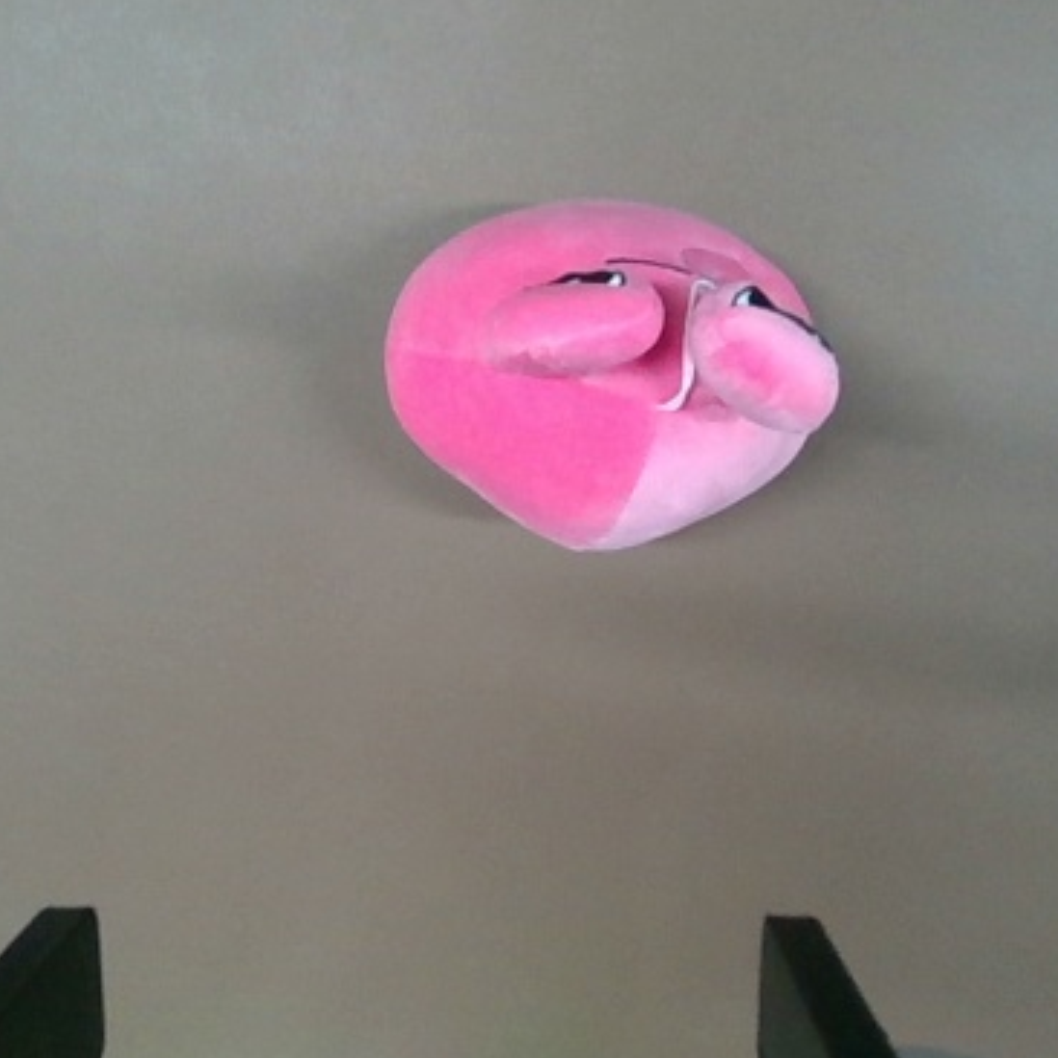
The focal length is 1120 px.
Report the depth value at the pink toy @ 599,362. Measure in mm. 368 millimetres or so.
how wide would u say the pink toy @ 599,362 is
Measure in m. Just about 0.163 metres.
